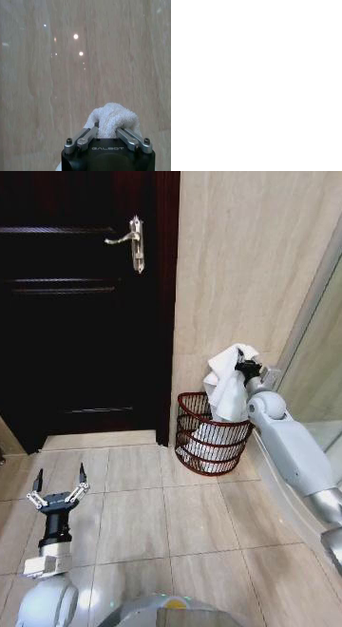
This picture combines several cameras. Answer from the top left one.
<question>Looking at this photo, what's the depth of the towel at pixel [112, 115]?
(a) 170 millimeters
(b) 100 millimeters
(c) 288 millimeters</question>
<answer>a</answer>
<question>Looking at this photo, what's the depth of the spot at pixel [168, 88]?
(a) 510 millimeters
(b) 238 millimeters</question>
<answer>b</answer>
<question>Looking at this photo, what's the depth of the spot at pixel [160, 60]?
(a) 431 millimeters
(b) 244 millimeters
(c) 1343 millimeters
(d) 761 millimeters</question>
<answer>b</answer>
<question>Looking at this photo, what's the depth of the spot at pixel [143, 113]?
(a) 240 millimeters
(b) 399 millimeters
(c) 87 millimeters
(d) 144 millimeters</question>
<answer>a</answer>
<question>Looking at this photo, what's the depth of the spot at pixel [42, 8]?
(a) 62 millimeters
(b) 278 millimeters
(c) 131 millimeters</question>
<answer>b</answer>
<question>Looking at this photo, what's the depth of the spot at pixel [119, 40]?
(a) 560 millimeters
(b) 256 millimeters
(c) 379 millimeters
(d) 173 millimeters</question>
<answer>b</answer>
